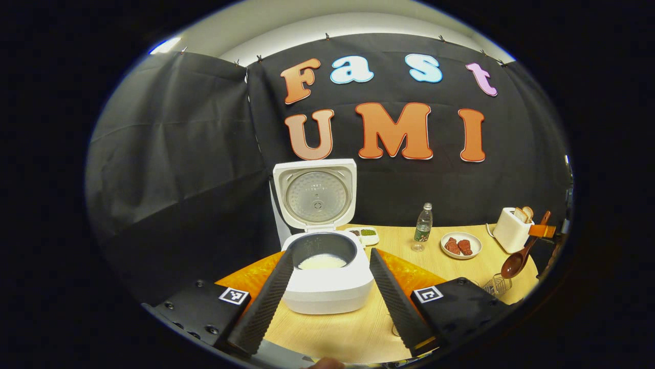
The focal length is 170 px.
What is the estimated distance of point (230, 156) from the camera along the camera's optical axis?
780 millimetres

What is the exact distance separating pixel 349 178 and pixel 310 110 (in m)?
0.61

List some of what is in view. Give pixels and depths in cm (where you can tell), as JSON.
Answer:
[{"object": "dark inner pot", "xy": [321, 250], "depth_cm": 55.3}, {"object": "light wooden table", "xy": [352, 327]}, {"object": "white rice cooker", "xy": [327, 280], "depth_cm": 28.4}, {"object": "wire chopstick holder", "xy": [496, 284]}]

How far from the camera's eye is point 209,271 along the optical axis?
0.57 metres

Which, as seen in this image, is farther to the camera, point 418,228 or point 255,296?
point 418,228

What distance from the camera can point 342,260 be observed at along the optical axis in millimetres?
512

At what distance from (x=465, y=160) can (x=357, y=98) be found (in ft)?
2.02

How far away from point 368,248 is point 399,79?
0.89m

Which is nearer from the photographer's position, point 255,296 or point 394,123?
point 255,296

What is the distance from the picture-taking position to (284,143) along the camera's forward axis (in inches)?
39.60

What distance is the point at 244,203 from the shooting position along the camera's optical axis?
0.88 m

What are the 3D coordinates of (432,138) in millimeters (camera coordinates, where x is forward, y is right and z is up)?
(593, 472, 243)

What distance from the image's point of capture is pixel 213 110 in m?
0.66

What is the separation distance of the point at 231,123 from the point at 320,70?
632 millimetres

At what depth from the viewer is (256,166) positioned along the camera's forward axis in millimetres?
985

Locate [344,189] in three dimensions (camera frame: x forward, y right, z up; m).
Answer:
(0.481, 0.050, -0.009)

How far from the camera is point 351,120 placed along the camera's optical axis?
740 millimetres
